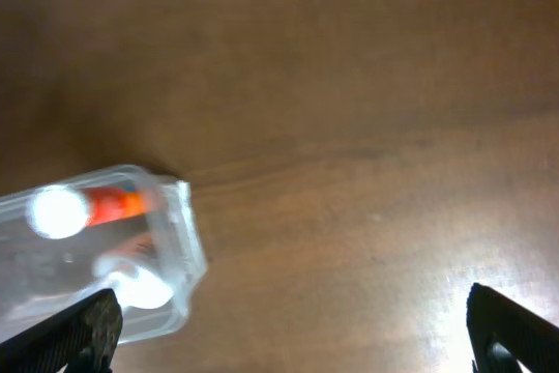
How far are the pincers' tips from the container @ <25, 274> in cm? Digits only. 40.2
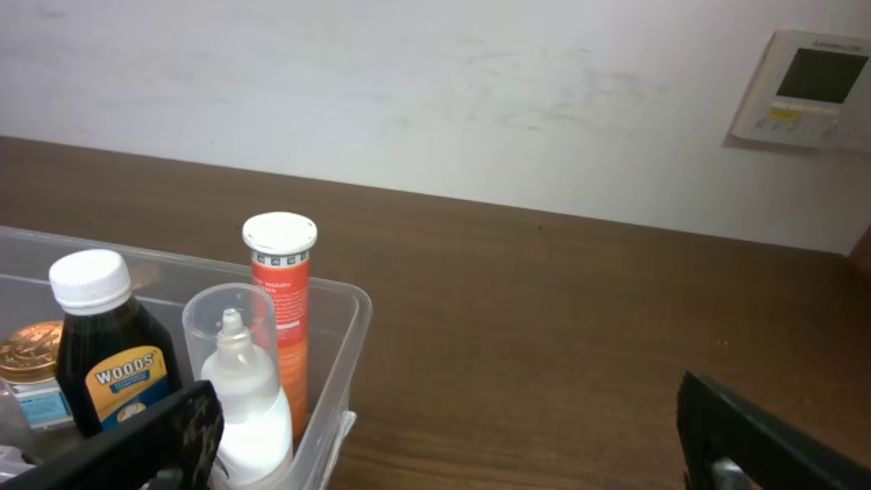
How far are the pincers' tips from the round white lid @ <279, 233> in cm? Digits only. 14.3
